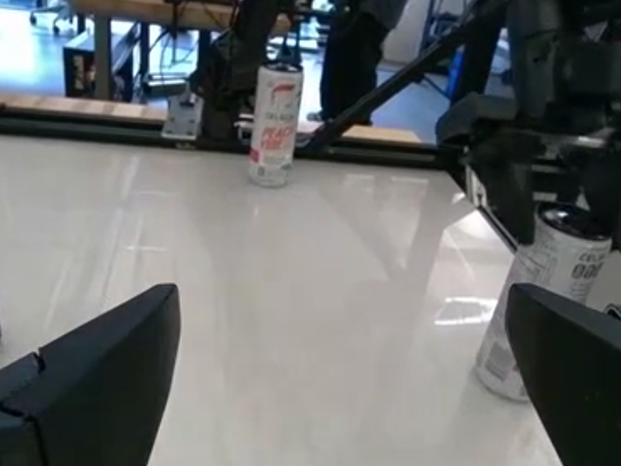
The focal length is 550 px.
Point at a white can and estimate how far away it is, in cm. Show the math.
Location: (280, 81)
Opposite edges: (269, 186), (281, 62)
Size in pixels = √((281 - 269)² + (186 - 62)²) = 125 px
True size ≈ 16.9 cm
Depth = focal length · true size / size in pixels = 550 · 16.9 / 125 = 74.4 cm
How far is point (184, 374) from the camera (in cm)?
43.0
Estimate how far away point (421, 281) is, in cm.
60.7
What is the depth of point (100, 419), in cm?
7.3
